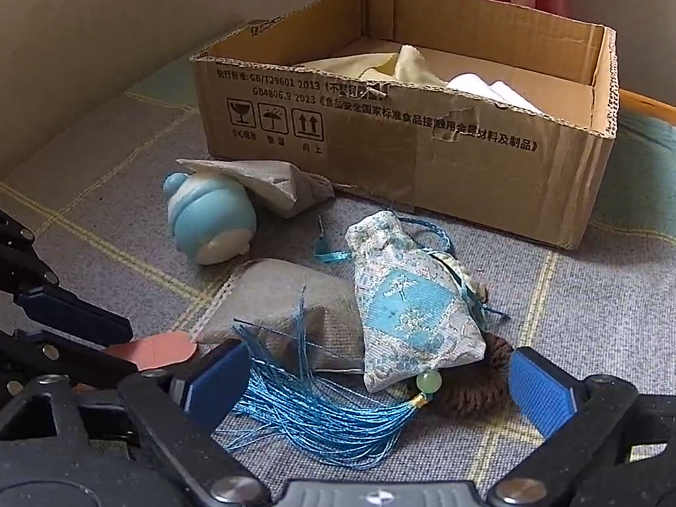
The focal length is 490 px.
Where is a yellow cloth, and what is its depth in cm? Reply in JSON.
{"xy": [404, 65], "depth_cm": 37.0}
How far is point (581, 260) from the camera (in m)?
0.257
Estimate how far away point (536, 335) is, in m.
0.223
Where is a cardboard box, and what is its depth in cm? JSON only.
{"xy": [506, 168], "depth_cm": 24.0}
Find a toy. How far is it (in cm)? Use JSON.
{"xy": [213, 221], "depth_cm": 22.5}
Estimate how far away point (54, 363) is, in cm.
15.2
